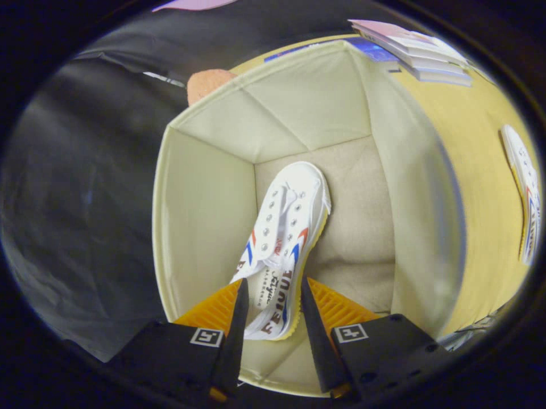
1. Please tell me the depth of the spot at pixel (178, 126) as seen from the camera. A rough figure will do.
16 cm
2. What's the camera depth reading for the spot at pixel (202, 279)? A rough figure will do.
17 cm
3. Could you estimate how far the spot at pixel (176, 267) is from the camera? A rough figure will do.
15 cm
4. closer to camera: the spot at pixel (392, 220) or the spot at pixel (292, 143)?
the spot at pixel (392, 220)
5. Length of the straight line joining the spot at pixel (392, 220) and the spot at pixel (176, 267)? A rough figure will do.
24 cm
